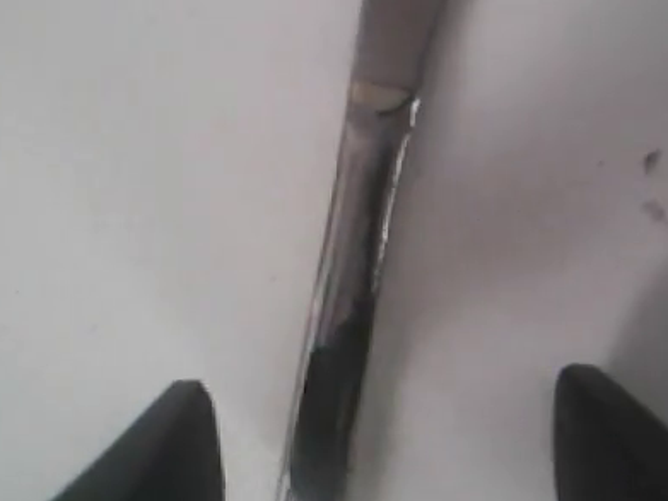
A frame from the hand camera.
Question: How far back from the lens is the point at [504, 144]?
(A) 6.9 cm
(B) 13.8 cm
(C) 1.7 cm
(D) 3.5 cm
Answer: B

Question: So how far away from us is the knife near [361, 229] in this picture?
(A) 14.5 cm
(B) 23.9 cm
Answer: A

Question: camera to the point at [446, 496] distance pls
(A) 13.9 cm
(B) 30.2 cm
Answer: A

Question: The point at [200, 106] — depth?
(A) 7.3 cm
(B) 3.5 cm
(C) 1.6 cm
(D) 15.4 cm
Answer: D

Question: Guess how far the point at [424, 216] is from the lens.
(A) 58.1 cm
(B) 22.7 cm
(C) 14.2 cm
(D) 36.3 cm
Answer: C

